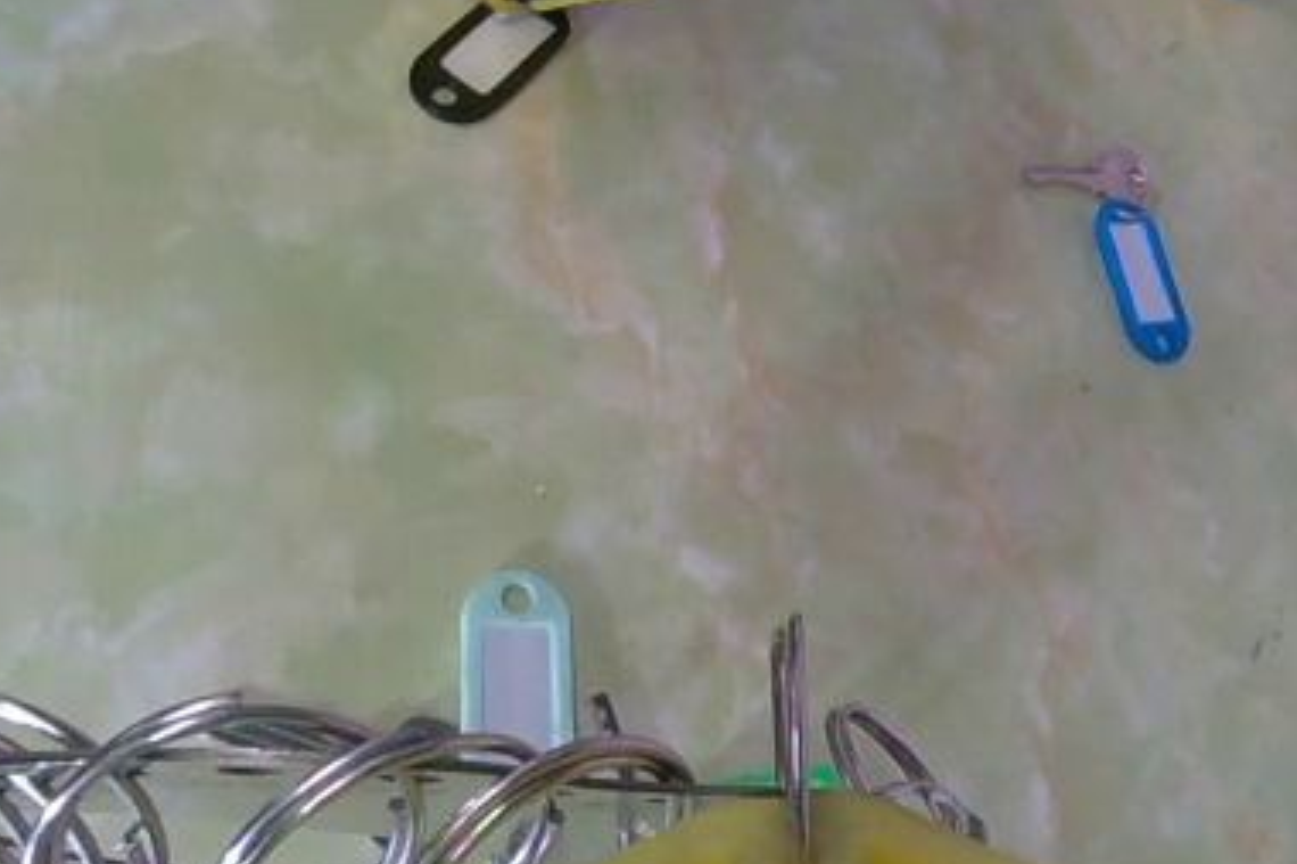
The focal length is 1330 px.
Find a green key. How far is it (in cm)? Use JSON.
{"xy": [510, 633], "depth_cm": 26.5}
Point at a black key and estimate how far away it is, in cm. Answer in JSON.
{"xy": [486, 63], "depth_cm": 32.0}
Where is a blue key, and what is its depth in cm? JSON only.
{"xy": [1145, 274], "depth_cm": 37.2}
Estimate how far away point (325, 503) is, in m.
0.264
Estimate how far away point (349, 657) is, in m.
0.254
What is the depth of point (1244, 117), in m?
0.424
